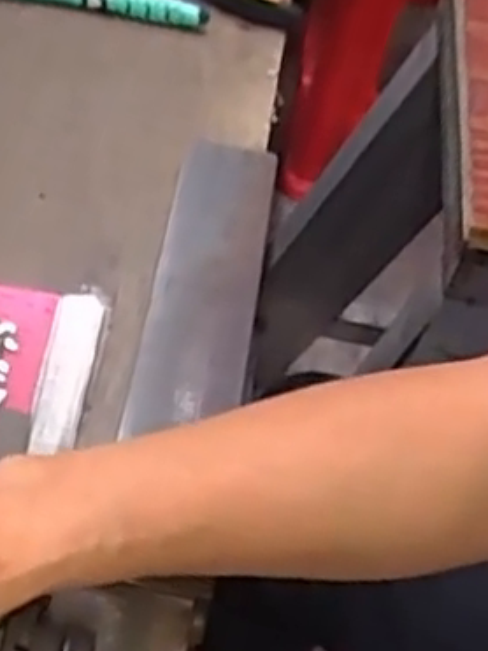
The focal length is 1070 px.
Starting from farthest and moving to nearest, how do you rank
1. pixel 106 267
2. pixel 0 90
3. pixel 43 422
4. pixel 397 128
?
pixel 397 128
pixel 0 90
pixel 106 267
pixel 43 422

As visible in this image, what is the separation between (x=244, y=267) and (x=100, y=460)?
16.1cm

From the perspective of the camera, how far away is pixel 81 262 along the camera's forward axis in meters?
0.514

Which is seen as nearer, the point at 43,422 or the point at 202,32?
the point at 43,422

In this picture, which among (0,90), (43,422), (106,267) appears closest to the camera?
(43,422)

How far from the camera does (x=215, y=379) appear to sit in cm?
47.2

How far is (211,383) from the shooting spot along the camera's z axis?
0.471m

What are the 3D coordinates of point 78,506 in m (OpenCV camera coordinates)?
(-0.055, 0.060, 0.354)

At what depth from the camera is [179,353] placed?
1.594ft

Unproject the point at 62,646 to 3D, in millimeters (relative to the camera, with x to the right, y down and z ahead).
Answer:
(-65, 115, 386)

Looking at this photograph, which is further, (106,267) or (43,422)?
(106,267)

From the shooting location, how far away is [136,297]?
1.663ft

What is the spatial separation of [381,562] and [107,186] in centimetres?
24.4

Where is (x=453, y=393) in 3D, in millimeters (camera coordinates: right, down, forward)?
(73, 24, 389)

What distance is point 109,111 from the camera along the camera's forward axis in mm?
578

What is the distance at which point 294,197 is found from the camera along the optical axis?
1.537m

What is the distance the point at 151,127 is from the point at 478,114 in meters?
0.215

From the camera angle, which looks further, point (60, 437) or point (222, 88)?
point (222, 88)

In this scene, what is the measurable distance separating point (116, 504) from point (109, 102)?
0.963ft

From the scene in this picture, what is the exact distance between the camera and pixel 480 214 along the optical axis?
61.9 cm

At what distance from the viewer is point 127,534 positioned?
0.356 m

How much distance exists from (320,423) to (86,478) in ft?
0.278

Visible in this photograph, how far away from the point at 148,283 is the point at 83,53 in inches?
6.74
